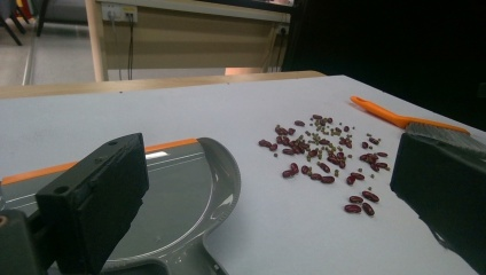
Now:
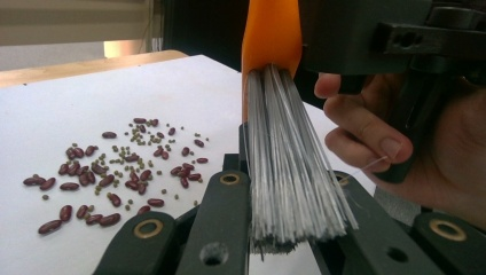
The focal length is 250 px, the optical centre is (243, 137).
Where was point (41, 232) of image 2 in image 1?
[284, 175]
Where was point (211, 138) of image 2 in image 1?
[382, 139]
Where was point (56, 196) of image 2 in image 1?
[282, 156]
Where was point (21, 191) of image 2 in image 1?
[258, 148]
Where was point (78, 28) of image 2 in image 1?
[215, 56]
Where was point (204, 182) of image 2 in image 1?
[390, 170]
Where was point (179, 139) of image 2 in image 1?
[354, 135]
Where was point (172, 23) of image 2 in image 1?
[293, 53]
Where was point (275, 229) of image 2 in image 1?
out of view
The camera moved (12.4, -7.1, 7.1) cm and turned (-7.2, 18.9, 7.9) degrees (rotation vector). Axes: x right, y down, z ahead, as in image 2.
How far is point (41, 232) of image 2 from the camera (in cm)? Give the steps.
In image 1: (284, 175)
Lens distortion: small
Without the rotation = (284, 175) rotated by (7.2, -18.9, -7.9) degrees = (204, 143)
Disparity in x = 204 - 41 = 163 px
Pixels from centre = 204 - 243 = -39 px
Depth = (focal length * move right - pixels from centre * move ahead) / disparity = (250 * 12.4 - (-39) * 7.1) / 163 = (3100 - (-276.9)) / 163 = 3376.9 / 163 = 20.7 cm
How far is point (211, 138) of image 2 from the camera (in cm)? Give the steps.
In image 1: (382, 139)
Lens distortion: small
Without the rotation = (382, 139) rotated by (7.2, -18.9, -7.9) degrees = (286, 97)
Disparity in x = 286 - 211 = 75 px
Pixels from centre = 286 - 243 = 43 px
Depth = (focal length * move right - pixels from centre * move ahead) / disparity = (250 * 12.4 - 43 * 7.1) / 75 = (3100 - 305.3) / 75 = 2794.7 / 75 = 37.3 cm
